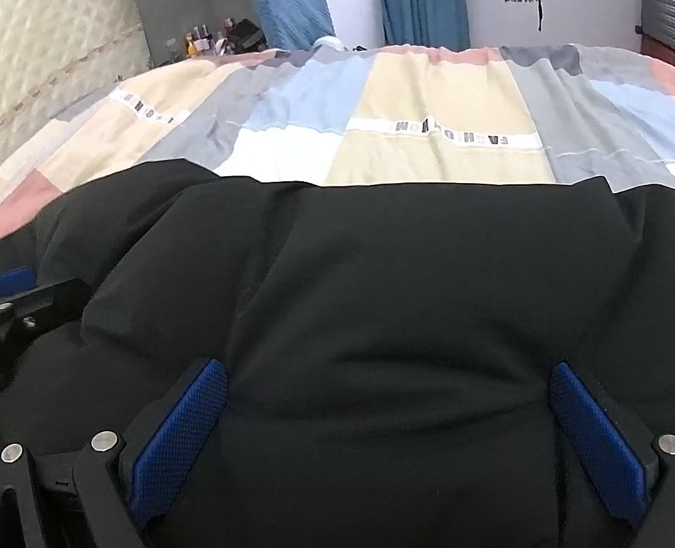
Compute the norm of the vector from the surface at (531, 417) to the surface at (437, 108). Report lengths in m. Answer: 0.411 metres
Estimate the camera's range to the surface at (64, 140). Report lengths in m. Answer: 0.474 metres
I want to know how far the surface at (404, 88) is from the camera. Report lengths in m. Answer: 0.471 metres
If you measured straight from the surface at (462, 320) to the surface at (64, 140) with a ruler, what would you get, in m? Answer: 0.643 metres
So is the surface at (229, 79) further from the camera than 0.3 metres, would you say? Answer: yes
Depth estimate for the surface at (437, 108), please. Report lengths in m. Answer: 0.422 metres
